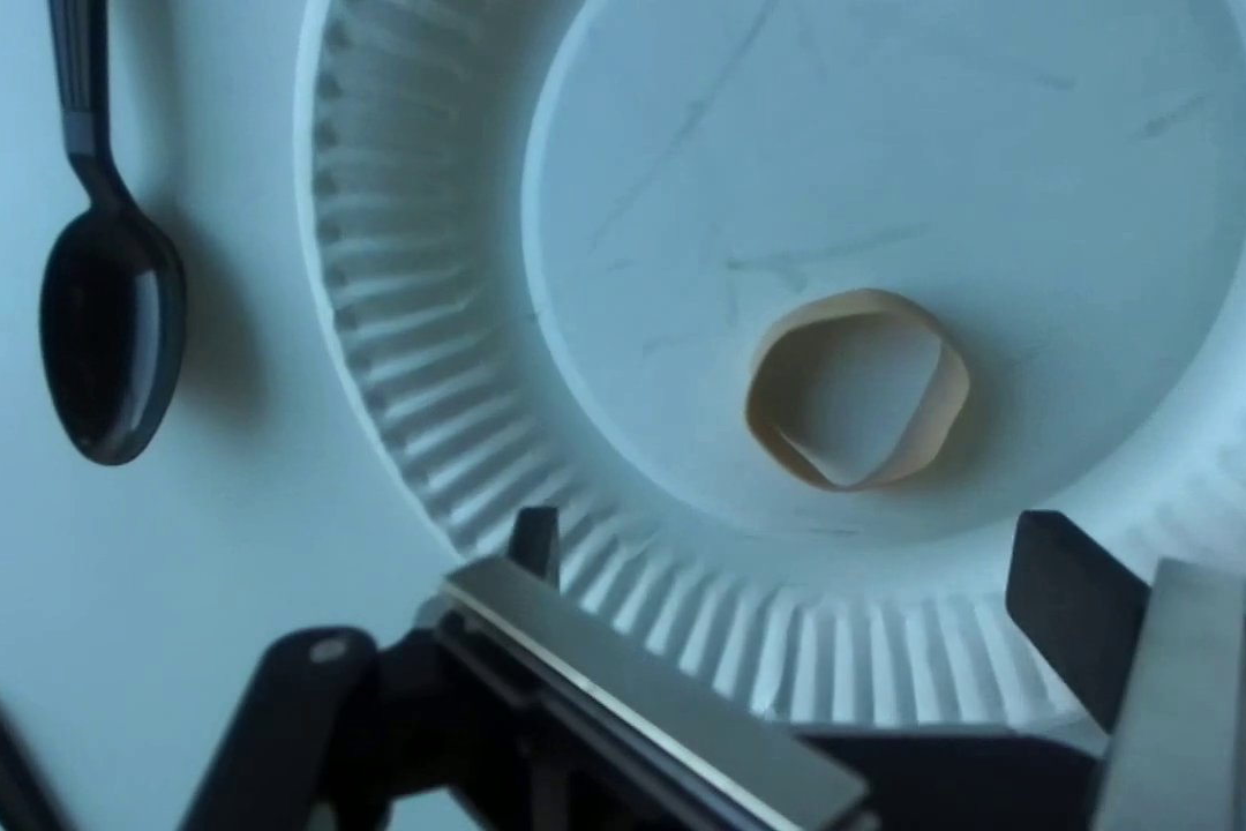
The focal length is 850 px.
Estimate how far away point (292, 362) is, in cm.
19.7
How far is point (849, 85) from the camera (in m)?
0.161
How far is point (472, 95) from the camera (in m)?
0.169
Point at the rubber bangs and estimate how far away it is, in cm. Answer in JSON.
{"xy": [939, 423], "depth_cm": 17.7}
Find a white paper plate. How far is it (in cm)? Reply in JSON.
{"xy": [392, 312], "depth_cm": 18.3}
